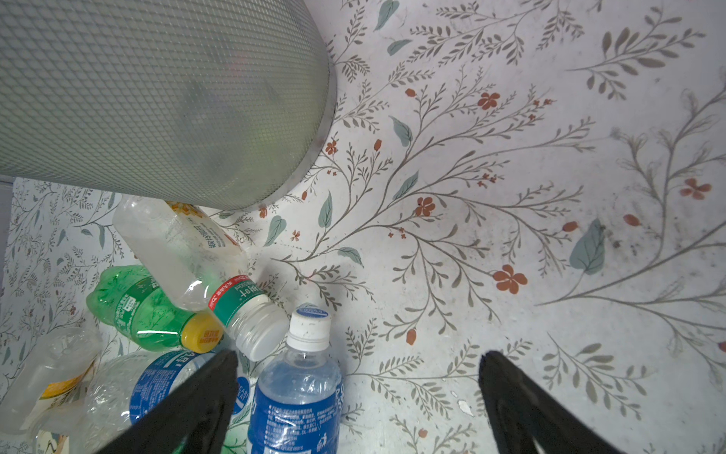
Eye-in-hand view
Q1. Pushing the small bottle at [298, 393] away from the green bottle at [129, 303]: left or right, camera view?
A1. right

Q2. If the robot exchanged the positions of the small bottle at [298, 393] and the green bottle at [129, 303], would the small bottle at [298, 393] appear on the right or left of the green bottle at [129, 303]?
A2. left

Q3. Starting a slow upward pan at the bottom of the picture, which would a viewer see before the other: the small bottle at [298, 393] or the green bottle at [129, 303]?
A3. the small bottle

